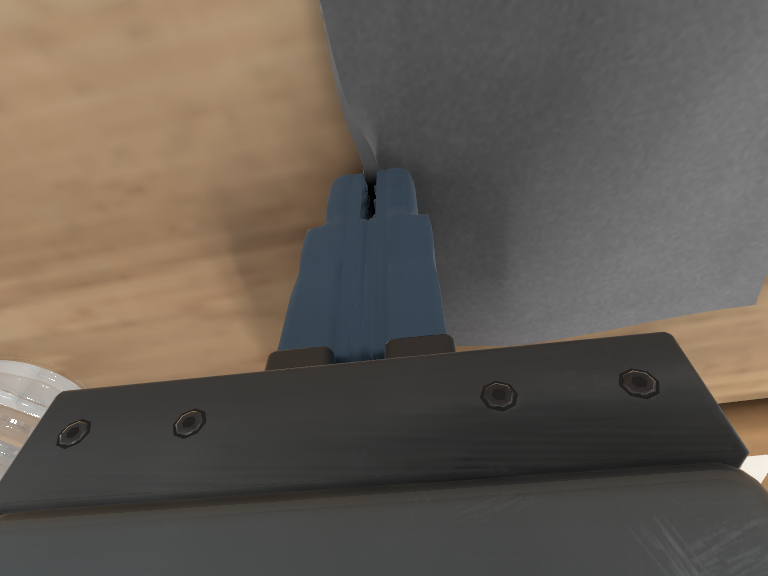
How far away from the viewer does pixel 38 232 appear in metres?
0.170

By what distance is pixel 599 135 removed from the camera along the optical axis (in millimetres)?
143

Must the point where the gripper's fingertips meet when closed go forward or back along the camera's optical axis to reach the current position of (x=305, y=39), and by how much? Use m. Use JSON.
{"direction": "back", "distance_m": 0.022}

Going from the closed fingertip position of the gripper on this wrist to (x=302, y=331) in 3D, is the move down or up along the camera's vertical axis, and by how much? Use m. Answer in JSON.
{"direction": "down", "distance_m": 0.034}

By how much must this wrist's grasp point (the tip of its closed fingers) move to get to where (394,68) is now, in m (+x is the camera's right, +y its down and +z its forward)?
(0.005, -0.036, -0.021)

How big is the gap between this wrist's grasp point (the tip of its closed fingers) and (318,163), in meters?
0.025

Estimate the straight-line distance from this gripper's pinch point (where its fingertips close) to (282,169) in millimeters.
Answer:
35

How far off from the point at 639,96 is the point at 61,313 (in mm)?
230

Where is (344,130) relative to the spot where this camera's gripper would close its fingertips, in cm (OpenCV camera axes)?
(-1.0, -2.4, -0.5)

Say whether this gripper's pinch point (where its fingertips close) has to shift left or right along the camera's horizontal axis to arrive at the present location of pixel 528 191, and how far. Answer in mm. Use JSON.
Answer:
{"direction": "right", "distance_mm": 51}

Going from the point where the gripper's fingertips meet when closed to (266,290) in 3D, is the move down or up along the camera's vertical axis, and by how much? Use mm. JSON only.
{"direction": "down", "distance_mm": 26}

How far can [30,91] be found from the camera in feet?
0.454

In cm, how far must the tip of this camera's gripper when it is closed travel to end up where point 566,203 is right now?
6.5

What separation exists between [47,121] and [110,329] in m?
0.092

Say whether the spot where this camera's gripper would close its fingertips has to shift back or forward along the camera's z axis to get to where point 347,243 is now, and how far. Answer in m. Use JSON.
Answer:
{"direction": "back", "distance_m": 0.038}

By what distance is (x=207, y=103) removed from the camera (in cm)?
14.1

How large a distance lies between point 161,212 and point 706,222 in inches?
7.61

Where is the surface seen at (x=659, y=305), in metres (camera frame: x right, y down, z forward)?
(0.111, 0.007, 0.187)

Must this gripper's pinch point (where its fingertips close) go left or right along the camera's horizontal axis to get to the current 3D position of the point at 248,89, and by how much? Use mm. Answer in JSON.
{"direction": "left", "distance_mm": 38}

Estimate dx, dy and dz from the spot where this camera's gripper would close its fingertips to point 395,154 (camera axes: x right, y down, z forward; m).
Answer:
(0.006, -0.017, -0.005)
